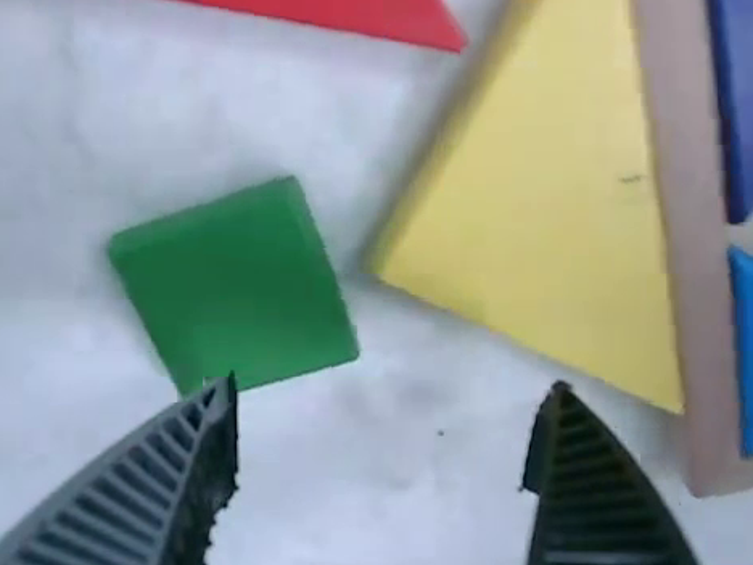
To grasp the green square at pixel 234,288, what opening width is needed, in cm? Side to side, the width of the green square at pixel 234,288 is about 3.5 centimetres.
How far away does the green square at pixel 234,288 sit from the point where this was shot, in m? From the lens, the green square at pixel 234,288 is about 0.127 metres away.
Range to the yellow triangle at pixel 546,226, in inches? The estimated depth of the yellow triangle at pixel 546,226 from the camera is 4.7 inches.
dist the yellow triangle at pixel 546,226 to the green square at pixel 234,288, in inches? The estimated distance from the green square at pixel 234,288 to the yellow triangle at pixel 546,226 is 2.1 inches.
